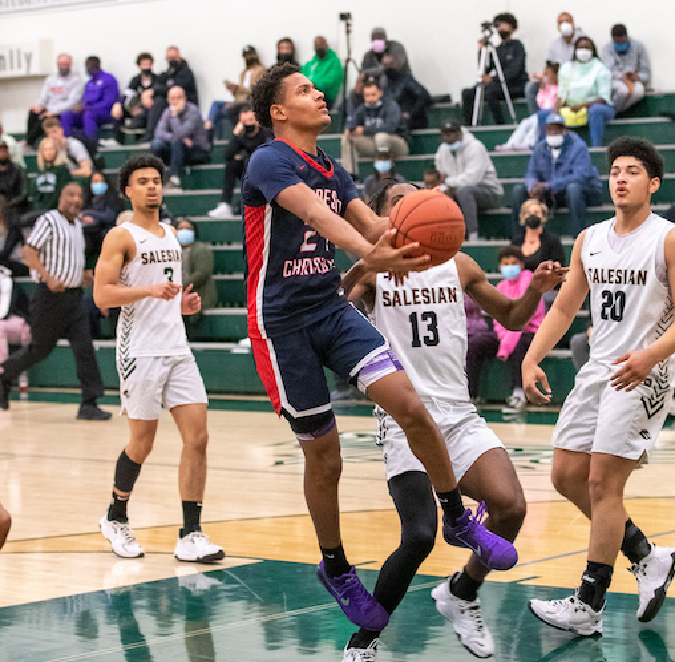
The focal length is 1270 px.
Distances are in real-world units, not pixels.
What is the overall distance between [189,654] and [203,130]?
1364 centimetres

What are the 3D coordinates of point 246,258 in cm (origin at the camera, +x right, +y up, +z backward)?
(-30, 24, -421)

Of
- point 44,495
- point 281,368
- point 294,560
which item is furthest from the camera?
point 44,495

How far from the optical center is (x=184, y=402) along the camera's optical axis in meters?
6.45

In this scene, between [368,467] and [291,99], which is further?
[368,467]

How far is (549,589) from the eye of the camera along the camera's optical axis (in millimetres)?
5418

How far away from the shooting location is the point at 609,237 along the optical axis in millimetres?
4848

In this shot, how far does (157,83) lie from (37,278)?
22.6 ft

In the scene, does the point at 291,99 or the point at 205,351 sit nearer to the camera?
the point at 291,99

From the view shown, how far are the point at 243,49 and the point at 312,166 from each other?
13853 mm

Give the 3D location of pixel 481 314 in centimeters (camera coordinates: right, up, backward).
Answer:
(142, 16, -1251)

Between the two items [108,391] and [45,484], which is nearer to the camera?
[45,484]

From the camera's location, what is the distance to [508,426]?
36.0ft

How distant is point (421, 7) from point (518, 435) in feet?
29.3

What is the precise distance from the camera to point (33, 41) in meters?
20.9

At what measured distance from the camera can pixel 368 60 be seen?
55.1 ft

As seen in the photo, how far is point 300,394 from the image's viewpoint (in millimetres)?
4123

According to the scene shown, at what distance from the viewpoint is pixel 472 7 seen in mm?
17207

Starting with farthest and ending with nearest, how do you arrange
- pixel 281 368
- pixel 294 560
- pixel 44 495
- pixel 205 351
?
pixel 205 351
pixel 44 495
pixel 294 560
pixel 281 368

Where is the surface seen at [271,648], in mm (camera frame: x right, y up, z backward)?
(-242, -1165, -4658)

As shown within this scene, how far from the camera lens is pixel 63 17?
20901 mm

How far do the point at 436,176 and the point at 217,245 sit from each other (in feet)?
13.0

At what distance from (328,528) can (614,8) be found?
43.5ft
